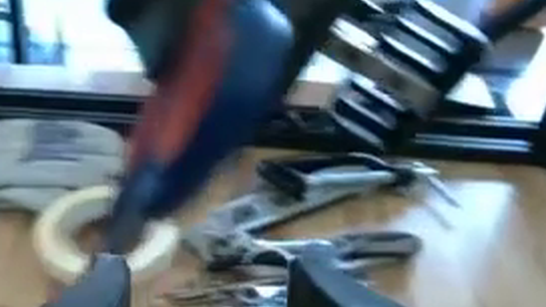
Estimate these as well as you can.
[request] For the point at (x=328, y=159) and the white tape roll located at (x=87, y=227), which is farther from the camera?
[reply] The point at (x=328, y=159), it's more distant.
[request] I want the one farther from the camera, the point at (x=442, y=171) or the point at (x=263, y=305).
[reply] The point at (x=442, y=171), by depth.
[request] Which is the more faraway one, the point at (x=3, y=163) or the point at (x=404, y=67)?
[reply] Probably the point at (x=3, y=163).
[request] What is the depth value of the point at (x=478, y=293)? Answer in inches.
[reply] 23.2 inches or so.
[request] What's the depth to the point at (x=404, y=115)? Answer in inches.
[reply] Maybe 10.5 inches.
